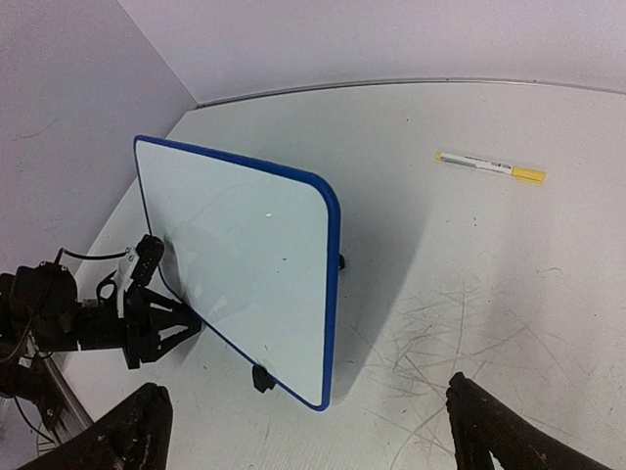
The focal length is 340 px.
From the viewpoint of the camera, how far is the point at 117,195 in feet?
2.475

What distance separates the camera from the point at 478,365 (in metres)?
0.258

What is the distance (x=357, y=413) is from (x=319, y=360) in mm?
99

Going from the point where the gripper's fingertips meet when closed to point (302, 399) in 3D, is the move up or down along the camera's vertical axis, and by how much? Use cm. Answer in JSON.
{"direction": "down", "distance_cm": 9.2}

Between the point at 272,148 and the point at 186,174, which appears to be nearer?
the point at 186,174

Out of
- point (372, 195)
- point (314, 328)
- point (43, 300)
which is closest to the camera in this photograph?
point (314, 328)

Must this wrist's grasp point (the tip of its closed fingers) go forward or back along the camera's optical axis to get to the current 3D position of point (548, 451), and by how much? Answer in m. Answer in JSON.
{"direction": "back", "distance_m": 0.045}

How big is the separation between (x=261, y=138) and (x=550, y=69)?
1.695 ft

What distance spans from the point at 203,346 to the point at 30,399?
1.387ft

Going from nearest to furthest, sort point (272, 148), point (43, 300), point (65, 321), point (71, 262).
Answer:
point (43, 300) → point (65, 321) → point (272, 148) → point (71, 262)

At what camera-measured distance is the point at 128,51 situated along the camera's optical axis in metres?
0.685

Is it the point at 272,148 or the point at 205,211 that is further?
the point at 272,148

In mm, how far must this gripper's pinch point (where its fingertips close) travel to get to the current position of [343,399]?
228

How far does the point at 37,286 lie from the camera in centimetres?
24.1

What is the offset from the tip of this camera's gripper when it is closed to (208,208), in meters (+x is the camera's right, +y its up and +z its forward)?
(-0.080, 0.074, 0.168)

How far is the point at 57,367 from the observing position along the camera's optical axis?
513 mm

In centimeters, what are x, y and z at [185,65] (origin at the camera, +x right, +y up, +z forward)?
(-31.1, 44.4, 76.1)

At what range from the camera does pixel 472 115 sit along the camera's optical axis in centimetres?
41.7

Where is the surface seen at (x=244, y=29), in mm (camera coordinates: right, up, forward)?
(-125, 421, 594)

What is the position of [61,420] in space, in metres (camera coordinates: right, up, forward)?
(-0.424, -0.320, 0.418)

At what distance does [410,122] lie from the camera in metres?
0.459

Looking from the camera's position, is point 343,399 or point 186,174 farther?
point 343,399

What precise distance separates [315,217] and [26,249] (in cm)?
74.3

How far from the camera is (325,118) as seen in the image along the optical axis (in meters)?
0.551

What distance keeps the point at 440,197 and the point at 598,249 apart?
19.1 centimetres

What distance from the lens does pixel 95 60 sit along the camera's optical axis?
62.1cm

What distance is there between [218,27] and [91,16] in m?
0.339
